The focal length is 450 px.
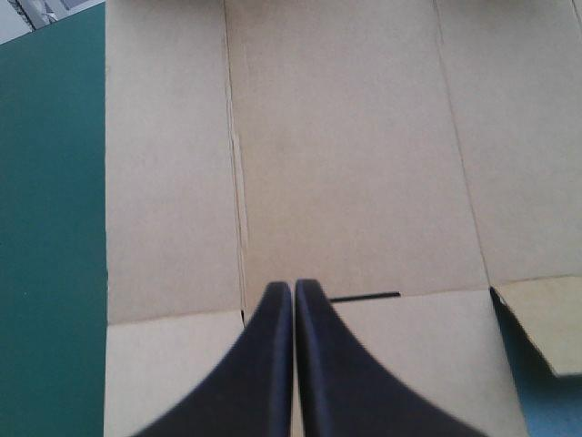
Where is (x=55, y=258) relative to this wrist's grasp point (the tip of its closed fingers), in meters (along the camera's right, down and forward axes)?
(-0.216, 0.026, 0.300)

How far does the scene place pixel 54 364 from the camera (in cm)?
37.4

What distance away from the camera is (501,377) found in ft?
0.986

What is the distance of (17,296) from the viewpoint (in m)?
0.408

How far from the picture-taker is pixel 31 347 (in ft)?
1.259

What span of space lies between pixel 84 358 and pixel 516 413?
0.323m

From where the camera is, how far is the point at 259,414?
63 millimetres

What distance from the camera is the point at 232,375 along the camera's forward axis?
75mm

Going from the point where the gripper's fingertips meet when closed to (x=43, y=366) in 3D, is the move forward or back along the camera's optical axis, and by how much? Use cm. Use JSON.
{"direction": "forward", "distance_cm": 25.5}

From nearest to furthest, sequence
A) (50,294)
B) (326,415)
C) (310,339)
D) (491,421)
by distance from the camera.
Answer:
(326,415), (310,339), (491,421), (50,294)

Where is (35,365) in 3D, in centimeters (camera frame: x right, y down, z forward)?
(-20.9, 14.0, 37.7)

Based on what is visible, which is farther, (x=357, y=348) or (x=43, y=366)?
(x=43, y=366)

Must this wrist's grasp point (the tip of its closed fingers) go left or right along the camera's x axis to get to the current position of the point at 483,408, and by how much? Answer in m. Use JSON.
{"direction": "right", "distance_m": 0.125}

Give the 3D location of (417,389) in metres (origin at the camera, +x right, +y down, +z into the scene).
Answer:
(0.088, 0.130, 0.305)

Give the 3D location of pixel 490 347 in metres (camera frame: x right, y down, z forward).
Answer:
(0.139, 0.104, 0.311)

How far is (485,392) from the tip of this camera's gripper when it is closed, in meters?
0.240

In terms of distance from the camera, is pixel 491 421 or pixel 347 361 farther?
pixel 491 421

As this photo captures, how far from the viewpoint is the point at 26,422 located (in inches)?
14.01

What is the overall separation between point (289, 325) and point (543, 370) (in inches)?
10.93

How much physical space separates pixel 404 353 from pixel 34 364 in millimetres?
300

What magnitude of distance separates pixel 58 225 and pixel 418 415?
1.470ft

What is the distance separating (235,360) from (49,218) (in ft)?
1.410

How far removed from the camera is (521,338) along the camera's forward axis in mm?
310

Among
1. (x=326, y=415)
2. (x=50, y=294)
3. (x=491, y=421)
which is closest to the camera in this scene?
(x=326, y=415)

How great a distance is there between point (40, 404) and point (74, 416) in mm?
33

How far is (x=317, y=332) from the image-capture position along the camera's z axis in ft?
0.290

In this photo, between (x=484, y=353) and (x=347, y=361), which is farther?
(x=484, y=353)
